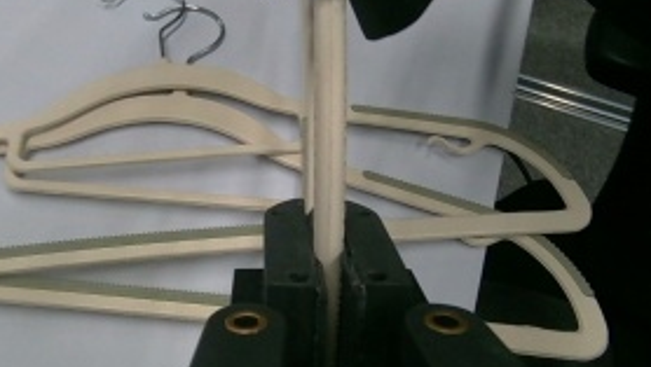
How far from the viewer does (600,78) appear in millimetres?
359

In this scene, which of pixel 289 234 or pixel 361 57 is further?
pixel 361 57

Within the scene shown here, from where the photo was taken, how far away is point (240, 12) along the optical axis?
0.330 meters

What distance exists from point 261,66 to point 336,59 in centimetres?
22.7

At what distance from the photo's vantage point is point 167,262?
0.223 meters

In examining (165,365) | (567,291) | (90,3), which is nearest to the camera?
(165,365)

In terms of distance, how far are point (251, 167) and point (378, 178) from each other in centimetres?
6.4

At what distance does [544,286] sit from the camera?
269 millimetres

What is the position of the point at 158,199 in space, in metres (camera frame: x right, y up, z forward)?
(-0.081, -0.008, 0.238)

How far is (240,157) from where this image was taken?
0.863 feet

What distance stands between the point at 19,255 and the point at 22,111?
96 mm

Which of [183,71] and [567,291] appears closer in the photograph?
[567,291]

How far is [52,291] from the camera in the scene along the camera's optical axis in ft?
0.664

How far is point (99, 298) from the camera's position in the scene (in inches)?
8.06

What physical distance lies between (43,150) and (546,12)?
4.812 feet

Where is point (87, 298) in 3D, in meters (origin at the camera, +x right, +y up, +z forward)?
(-0.101, -0.049, 0.204)

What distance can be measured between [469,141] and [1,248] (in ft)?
0.794

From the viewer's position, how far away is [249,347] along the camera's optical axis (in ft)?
0.208

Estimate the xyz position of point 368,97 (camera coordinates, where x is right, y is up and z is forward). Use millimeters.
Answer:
(24, 49, 300)

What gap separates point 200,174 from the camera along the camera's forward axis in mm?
254

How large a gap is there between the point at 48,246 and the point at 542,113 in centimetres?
120.9

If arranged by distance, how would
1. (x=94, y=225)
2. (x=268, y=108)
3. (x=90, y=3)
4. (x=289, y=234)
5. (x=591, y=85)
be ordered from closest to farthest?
(x=289, y=234)
(x=94, y=225)
(x=268, y=108)
(x=90, y=3)
(x=591, y=85)
